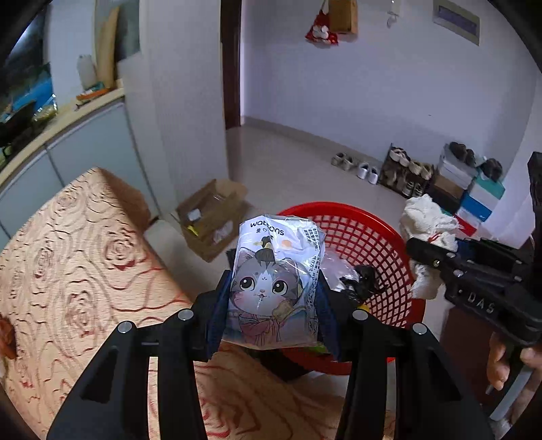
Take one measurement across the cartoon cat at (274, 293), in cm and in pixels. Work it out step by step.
Real span ≈ 3.4 cm
Endpoints: (232, 284), (298, 299)
Span in the image = √((298 - 232)² + (299 - 284)²) = 68 px
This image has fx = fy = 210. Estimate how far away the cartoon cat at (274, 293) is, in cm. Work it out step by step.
Depth = focal length × real span / span in the image = 210 × 3.4 / 68 = 10.5 cm
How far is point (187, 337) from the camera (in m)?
0.064
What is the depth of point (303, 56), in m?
1.288
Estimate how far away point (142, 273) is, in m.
0.175
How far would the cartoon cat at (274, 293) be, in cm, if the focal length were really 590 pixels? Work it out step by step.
Depth = focal length × real span / span in the image = 590 × 3.4 / 68 = 29.5 cm
